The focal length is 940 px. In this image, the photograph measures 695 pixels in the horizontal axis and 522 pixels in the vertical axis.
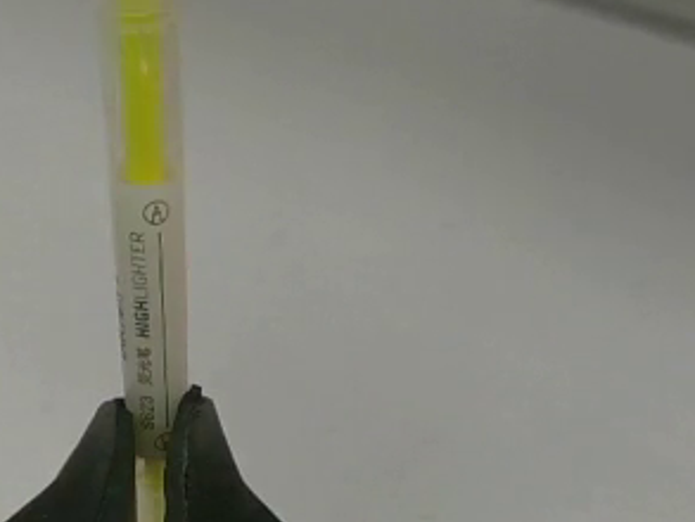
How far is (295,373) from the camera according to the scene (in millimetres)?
388

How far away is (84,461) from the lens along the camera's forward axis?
11.0 cm

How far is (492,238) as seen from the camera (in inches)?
16.86

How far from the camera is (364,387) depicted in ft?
1.259

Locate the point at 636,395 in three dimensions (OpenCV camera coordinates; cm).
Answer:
(11.0, 5.2, 38.1)

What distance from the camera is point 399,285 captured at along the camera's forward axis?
1.358 feet

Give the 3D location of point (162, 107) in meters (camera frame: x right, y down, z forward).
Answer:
(-0.024, -0.019, 0.118)

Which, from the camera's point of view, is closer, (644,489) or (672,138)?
(644,489)

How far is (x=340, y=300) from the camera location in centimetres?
41.0

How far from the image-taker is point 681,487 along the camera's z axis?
358 millimetres

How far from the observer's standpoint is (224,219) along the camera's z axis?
0.438m

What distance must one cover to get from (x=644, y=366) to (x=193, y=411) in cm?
29.0

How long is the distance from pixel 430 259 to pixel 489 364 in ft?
0.187

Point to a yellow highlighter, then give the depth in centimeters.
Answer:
(136, 81), 11.5 centimeters

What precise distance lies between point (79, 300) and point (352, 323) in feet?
0.403

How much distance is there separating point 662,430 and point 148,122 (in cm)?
30.2

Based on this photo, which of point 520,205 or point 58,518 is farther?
point 520,205

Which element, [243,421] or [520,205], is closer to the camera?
[243,421]
